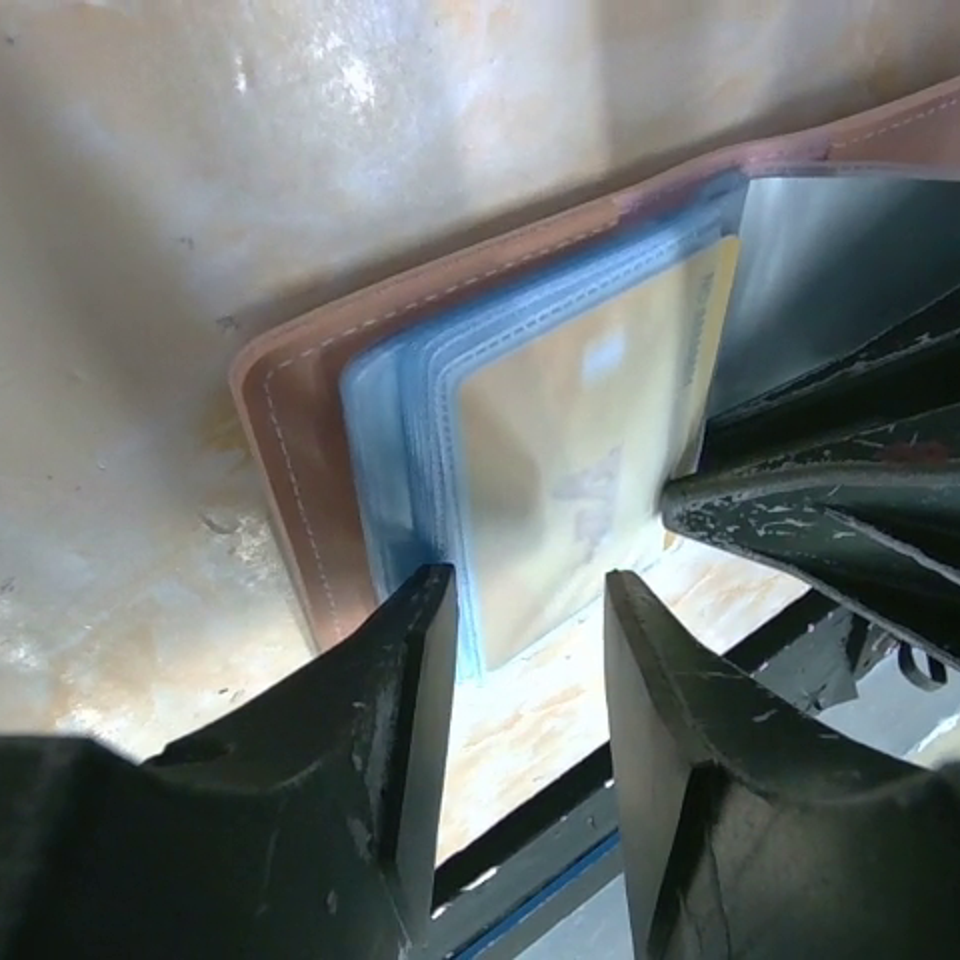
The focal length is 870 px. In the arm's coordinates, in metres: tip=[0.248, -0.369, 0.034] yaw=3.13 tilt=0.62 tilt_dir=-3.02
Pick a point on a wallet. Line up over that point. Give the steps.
Wallet: at (943, 129)
Spot straight below the gripper: (500, 564)
Gap right in the picture ≈ 0.103 m
Gap up in the picture ≈ 0.052 m
Picture right, in the arm's axes = (cos(yaw), sin(yaw)) = (cos(3.13), sin(3.13)) = (-1.000, 0.012)
Picture up, in the arm's axes = (-sin(yaw), cos(yaw)) = (-0.012, -1.000)
Move = gap right * picture right + gap up * picture up = 0.103 * (-1.000, 0.012) + 0.052 * (-0.012, -1.000) = (-0.104, -0.051) m
Goal = tip + move = (0.248, -0.369) + (-0.104, -0.051) = (0.144, -0.420) m
Distance to move = sqrt((-0.104)^2 + (-0.051)^2) = 0.116 m
Lined up before moving (within 0.02 m)? 0.116 >= 0.02, so no
